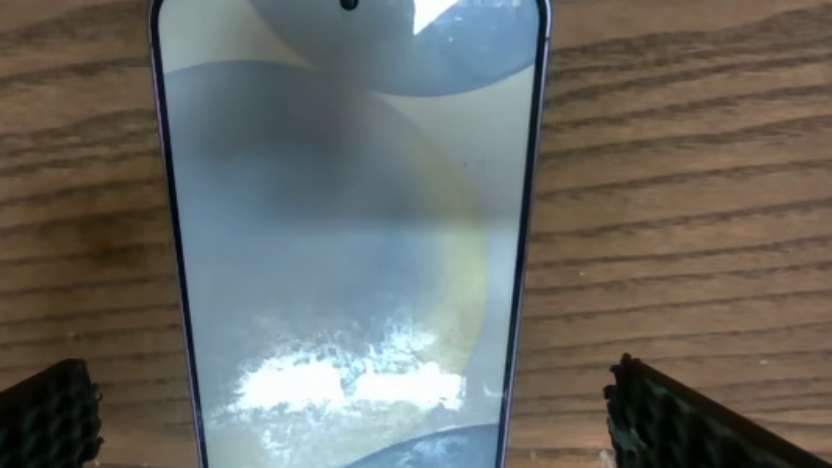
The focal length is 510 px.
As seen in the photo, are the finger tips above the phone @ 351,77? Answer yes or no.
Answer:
No.
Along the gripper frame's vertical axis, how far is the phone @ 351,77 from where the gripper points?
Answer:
Up 0.051 m.
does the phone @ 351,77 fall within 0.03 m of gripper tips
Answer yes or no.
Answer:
No.
